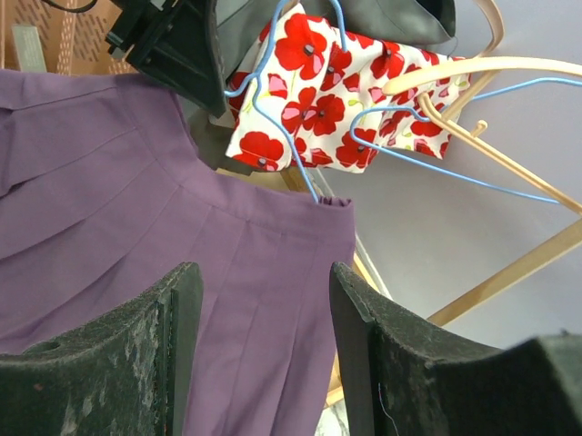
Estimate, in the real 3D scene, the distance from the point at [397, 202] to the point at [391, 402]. 29.4 inches or so.
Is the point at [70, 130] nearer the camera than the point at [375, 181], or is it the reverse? The point at [70, 130] sits closer.
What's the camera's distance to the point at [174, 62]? Maybe 11.7 inches.
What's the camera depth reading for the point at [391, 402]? The point at [391, 402] sits about 2.6 inches away.
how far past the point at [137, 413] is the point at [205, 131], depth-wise Approximately 17.4 inches.
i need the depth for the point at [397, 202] It's roughly 30.9 inches from the lens.
